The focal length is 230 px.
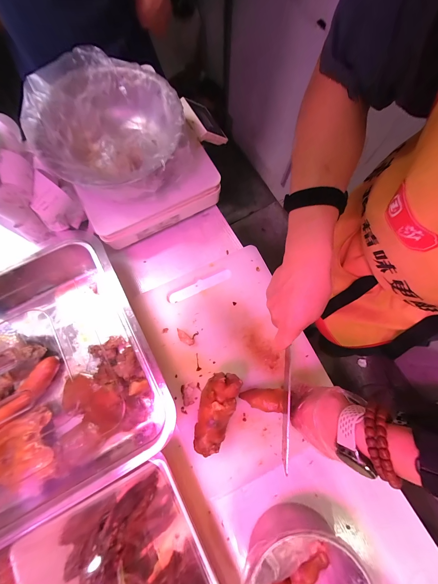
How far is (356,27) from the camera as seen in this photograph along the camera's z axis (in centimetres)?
22.1

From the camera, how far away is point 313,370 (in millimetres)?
446

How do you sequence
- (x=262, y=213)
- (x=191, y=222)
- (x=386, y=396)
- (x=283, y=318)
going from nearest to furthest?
(x=283, y=318)
(x=191, y=222)
(x=386, y=396)
(x=262, y=213)

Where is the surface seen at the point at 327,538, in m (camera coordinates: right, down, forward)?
(0.153, 0.346, 0.326)

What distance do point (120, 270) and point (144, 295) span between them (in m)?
0.078

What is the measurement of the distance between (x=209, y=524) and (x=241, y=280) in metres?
0.454

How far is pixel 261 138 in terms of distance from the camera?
1.357m

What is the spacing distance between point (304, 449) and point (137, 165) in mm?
633

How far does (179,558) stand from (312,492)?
249 mm

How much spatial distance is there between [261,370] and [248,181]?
1340 mm

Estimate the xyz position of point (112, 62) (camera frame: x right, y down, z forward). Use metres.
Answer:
(-0.184, -0.396, 0.401)

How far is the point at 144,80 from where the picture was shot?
0.410 m

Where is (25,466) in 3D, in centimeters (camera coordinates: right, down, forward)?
(-34.1, 30.8, 40.9)

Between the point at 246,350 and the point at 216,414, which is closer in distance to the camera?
the point at 216,414

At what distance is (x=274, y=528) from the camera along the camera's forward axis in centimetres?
35.8

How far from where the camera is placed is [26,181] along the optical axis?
385 millimetres

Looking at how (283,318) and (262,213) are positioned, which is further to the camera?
(262,213)

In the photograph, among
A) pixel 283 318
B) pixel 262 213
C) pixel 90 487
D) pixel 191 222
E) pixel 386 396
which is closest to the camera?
pixel 283 318

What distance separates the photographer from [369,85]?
0.789 feet

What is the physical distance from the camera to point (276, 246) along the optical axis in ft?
4.857

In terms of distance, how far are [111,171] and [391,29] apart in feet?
1.400

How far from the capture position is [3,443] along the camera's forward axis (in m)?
0.417
